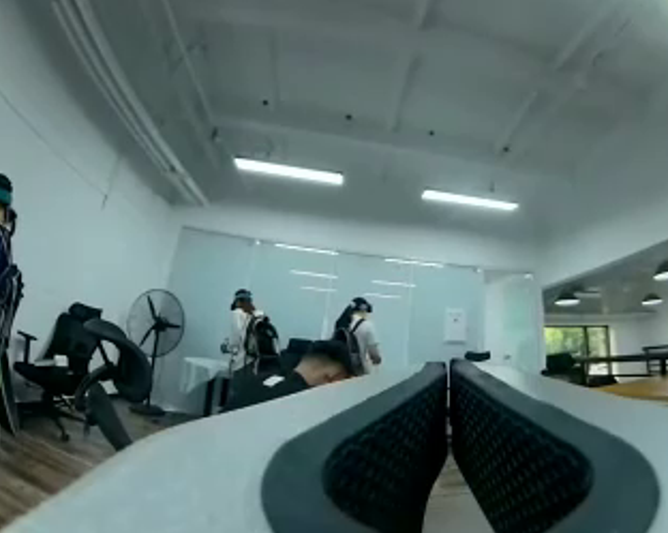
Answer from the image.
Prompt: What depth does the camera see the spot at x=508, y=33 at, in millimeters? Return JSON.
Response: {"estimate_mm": 2128}

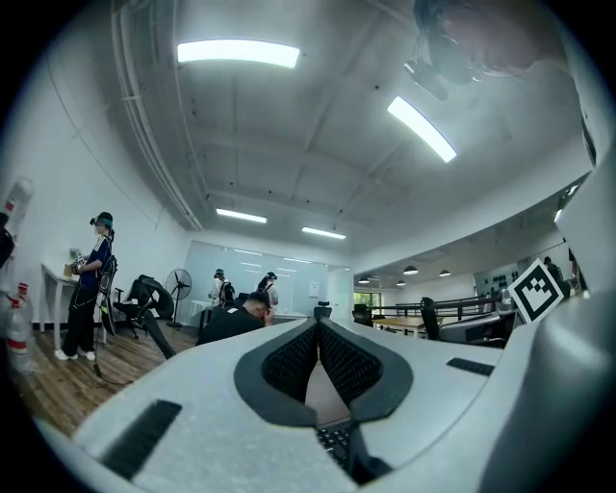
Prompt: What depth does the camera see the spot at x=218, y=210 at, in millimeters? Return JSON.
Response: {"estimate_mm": 3031}

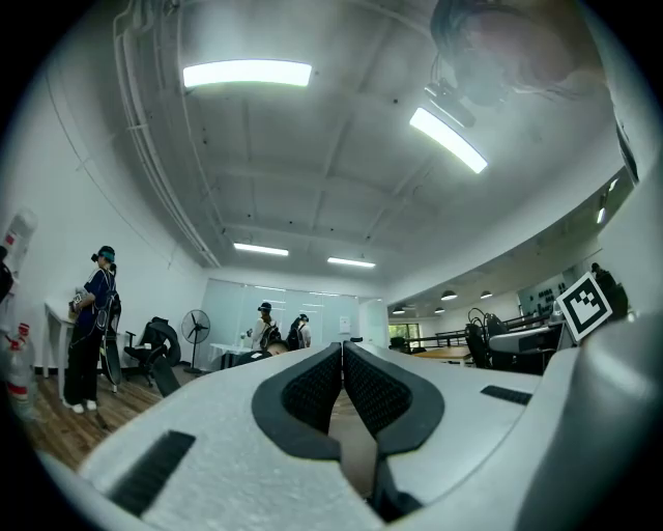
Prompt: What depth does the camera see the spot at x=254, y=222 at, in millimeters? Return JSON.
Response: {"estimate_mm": 3606}

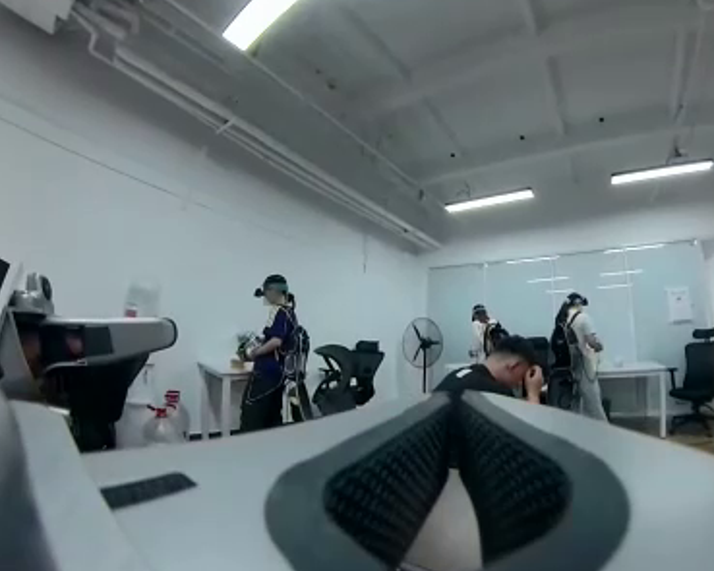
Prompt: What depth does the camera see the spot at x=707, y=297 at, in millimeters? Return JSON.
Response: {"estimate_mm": 1942}

